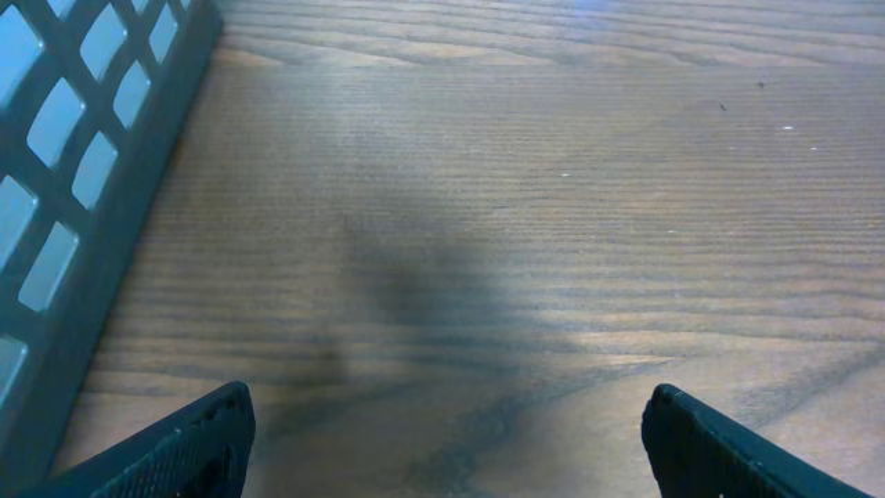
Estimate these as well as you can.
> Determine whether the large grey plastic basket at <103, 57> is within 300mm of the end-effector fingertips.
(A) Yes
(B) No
A
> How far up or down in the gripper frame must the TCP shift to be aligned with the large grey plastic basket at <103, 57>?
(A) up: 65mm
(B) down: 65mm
A
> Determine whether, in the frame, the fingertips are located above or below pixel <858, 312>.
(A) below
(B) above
A
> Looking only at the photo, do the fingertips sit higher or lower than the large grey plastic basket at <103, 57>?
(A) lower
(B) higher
A
